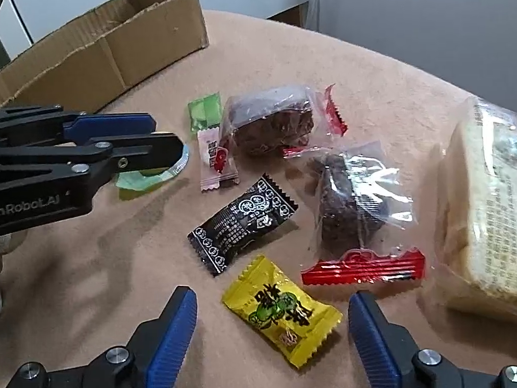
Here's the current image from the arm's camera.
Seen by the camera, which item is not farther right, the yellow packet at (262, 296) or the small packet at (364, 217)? The yellow packet.
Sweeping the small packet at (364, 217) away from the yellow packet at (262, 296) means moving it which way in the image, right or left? Right.
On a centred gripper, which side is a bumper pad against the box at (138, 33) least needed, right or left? Right.
